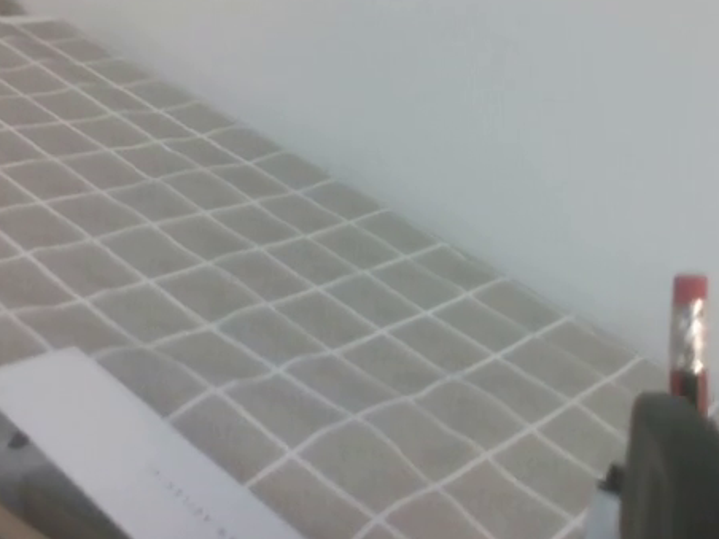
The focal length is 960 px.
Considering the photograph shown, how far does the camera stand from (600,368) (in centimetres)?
51.4

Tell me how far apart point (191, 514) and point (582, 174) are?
0.307 m

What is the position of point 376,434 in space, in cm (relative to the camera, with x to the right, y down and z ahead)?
(0.7, 7.3, 41.9)

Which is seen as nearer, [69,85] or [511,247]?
[511,247]

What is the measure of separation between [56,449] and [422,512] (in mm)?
141

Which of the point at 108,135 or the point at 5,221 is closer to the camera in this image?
the point at 5,221

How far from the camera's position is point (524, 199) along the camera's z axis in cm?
57.1

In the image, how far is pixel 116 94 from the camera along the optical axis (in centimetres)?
73.3

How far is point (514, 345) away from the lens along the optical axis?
515 millimetres

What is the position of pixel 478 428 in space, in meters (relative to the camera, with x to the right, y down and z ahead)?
(0.054, 0.073, 0.439)

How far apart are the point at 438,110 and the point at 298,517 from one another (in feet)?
1.028

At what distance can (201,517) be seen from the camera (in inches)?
13.22

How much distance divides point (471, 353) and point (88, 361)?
19.7 cm

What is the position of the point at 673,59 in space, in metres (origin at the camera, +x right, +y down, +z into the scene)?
(0.158, -0.106, 0.486)

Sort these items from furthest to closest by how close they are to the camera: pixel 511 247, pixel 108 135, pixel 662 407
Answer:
1. pixel 108 135
2. pixel 511 247
3. pixel 662 407

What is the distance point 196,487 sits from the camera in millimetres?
349

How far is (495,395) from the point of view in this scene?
1.534 ft

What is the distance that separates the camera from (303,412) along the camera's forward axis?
42.2 cm

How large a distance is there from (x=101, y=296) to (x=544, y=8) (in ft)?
0.922

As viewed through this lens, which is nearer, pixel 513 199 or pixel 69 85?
pixel 513 199

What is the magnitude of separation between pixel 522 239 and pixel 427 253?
60 millimetres

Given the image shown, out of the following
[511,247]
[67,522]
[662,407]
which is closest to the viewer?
[662,407]

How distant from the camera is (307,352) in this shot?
0.468 meters
